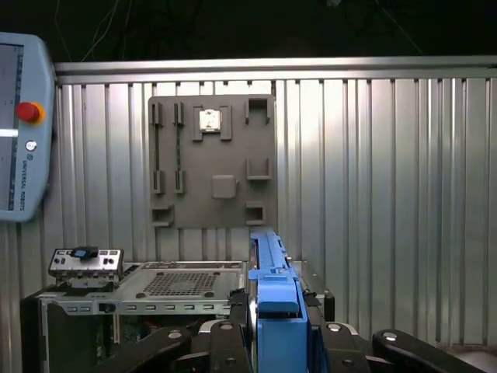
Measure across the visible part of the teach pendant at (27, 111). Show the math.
Real size ≈ 29.0 cm
Opposite edges: (27, 35), (27, 221)
Size in the image = 221 - 35 = 186 px
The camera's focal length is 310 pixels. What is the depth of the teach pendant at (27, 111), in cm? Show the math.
Depth = focal length × real size / size in the image = 310 × 29.0 / 186 = 48.3 cm
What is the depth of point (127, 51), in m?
1.329
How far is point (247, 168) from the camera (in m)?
0.483
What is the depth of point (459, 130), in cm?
50.9
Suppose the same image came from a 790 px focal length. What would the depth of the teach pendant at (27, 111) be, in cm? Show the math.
Depth = focal length × real size / size in the image = 790 × 29.0 / 186 = 123.2 cm
